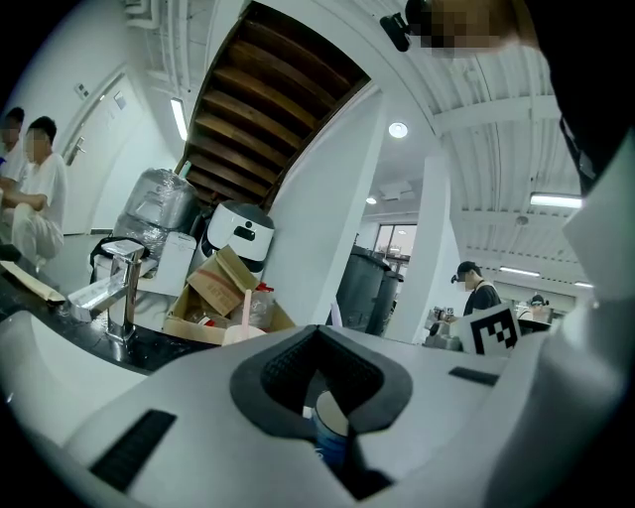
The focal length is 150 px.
In terms of depth, which comes first from the camera: the point at (404, 243) or the point at (363, 277)? point at (363, 277)
Tell me how much more distant the point at (383, 207) is than the point at (328, 308). Give it in meters. Round it. Number only. 6.41
Can you tell how far the point at (276, 150) is from the camera (meters)? Round it. Number only. 1.54
Tell me the distance from the viewpoint to the point at (426, 278). Give it in meters. Round it. Number only. 1.05
Depth reading at the point at (220, 276) (meters)? Round it. Number only. 0.74
Measure the point at (426, 278) to the point at (363, 277), straight line. Give it in meters. Round it. Number only. 0.55
